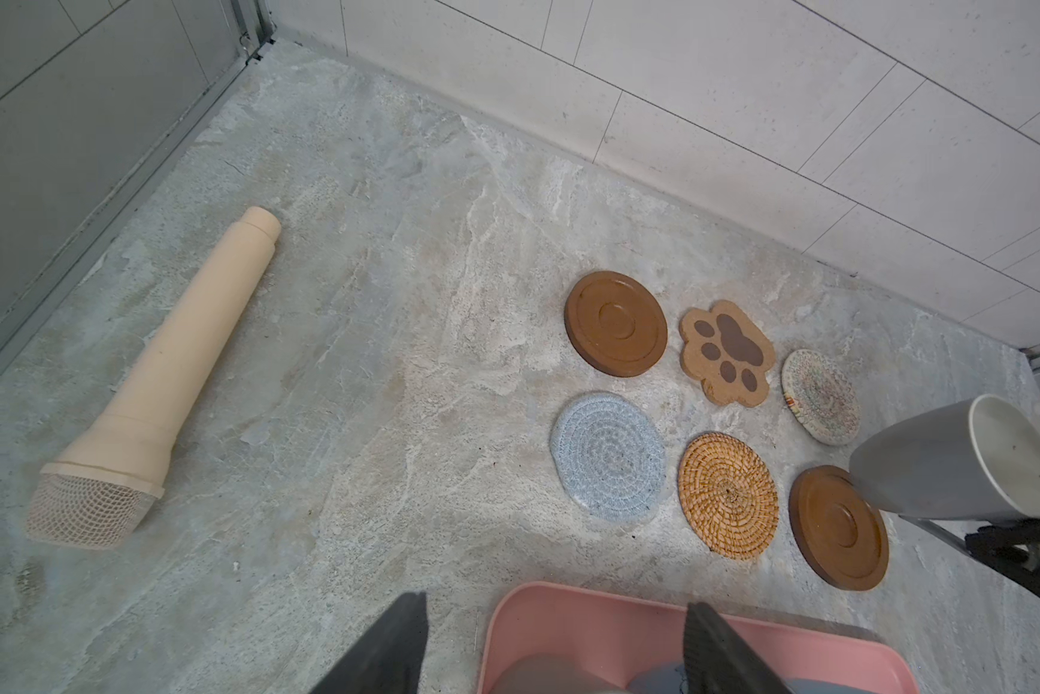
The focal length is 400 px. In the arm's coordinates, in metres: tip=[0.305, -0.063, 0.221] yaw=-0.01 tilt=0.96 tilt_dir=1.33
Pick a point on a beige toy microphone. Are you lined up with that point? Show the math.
Beige toy microphone: pixel (156, 385)
Going straight down, the gripper lands at: (455, 604)
Gap right in the image ~ -0.193 m
Gap up in the image ~ 0.115 m
Image right, in the arm's axes = (cos(yaw), sin(yaw)) = (cos(-0.01), sin(-0.01)) = (1.000, -0.010)
Image up, in the arm's axes = (-sin(yaw), cos(yaw)) = (0.010, 1.000)
Move = gap right * image right + gap up * image up = -0.193 * (1.000, -0.010) + 0.115 * (0.010, 1.000) = (-0.192, 0.117) m
Goal = tip + move = (0.305, -0.063) + (-0.192, 0.117) = (0.113, 0.054) m
Length of the move = sqrt((-0.192)**2 + 0.117**2) = 0.225 m
Lined up (within 0.02 m)? 0.225 >= 0.02, so no
